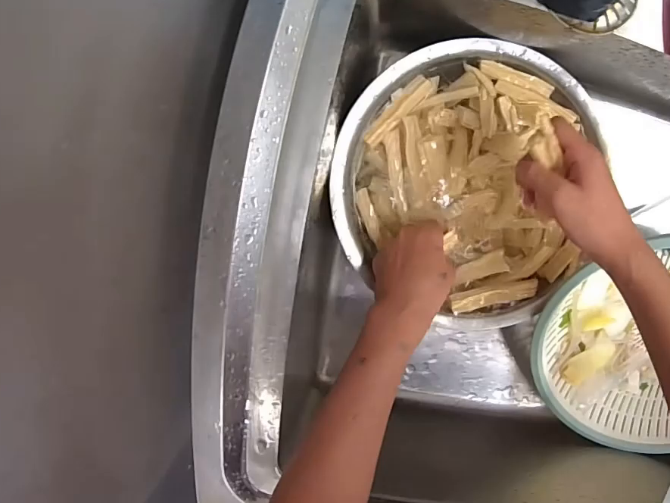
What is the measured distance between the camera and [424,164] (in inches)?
16.95

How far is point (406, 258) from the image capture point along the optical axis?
384 mm

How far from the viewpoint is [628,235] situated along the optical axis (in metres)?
0.269

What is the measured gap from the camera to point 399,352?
0.338 meters

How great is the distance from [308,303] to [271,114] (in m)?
0.257

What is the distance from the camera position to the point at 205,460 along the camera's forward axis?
0.367 metres

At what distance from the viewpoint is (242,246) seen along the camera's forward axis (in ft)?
1.063

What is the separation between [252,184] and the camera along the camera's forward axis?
0.315 m

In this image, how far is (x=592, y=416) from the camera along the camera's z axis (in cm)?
46.7

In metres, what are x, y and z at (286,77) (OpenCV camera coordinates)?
(-0.037, -0.116, 0.302)

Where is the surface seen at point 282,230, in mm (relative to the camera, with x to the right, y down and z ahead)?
(-37, -14, 326)

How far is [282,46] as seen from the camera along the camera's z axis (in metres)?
0.296

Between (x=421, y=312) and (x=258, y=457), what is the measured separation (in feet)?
0.619

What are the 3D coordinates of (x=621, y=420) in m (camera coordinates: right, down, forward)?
(0.335, 0.217, 0.461)
